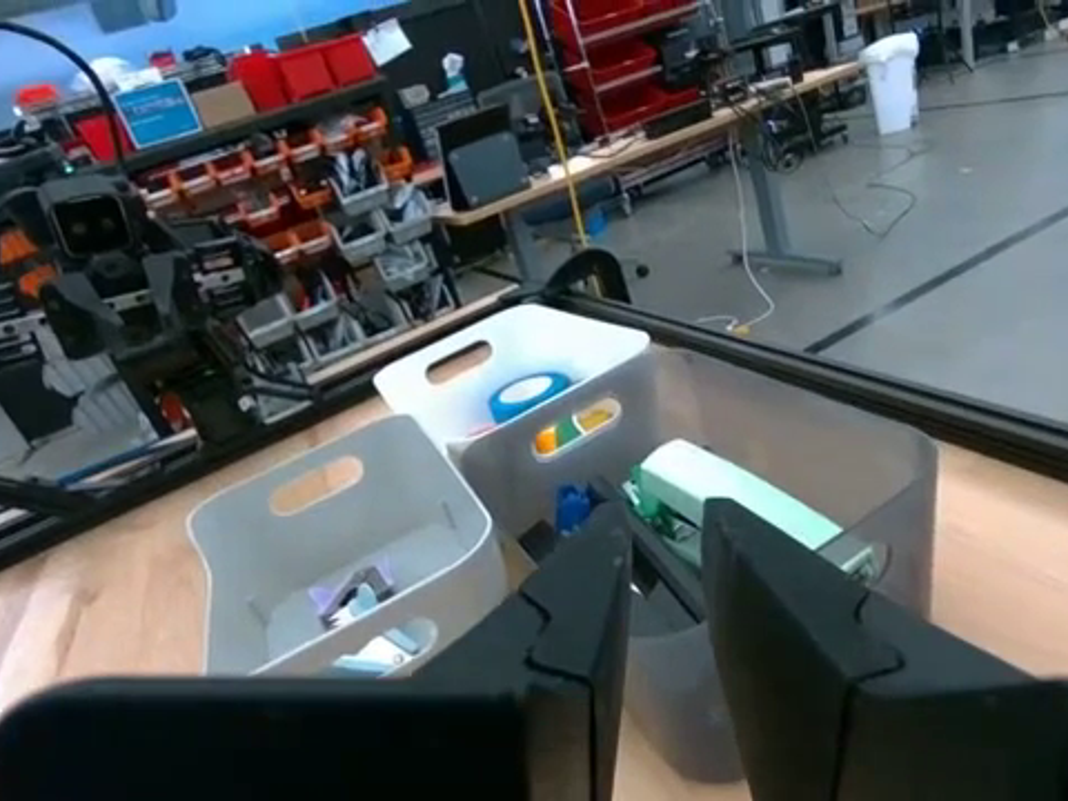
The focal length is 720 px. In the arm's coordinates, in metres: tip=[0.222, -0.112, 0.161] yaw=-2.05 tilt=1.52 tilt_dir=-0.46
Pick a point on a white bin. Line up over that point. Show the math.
White bin: at (399, 519)
Spot straight below the gripper: below the image
Gap right in the image ≈ -0.185 m
Gap up in the image ≈ 0.302 m
Image right, in the arm's axes = (cos(yaw), sin(yaw)) = (cos(-2.05), sin(-2.05)) = (-0.461, -0.887)
Image up, in the arm's axes = (-sin(yaw), cos(yaw)) = (0.887, -0.461)
Move = gap right × image right + gap up × image up = -0.185 × (-0.461, -0.887) + 0.302 × (0.887, -0.461) = (0.353, 0.025) m
Target = tip + move = (0.222, -0.112) + (0.353, 0.025) = (0.575, -0.087) m
Length of the move = √(0.353² + 0.025²) = 0.354 m
Already lined up (within 0.02 m)? 0.354 ≥ 0.02, so no
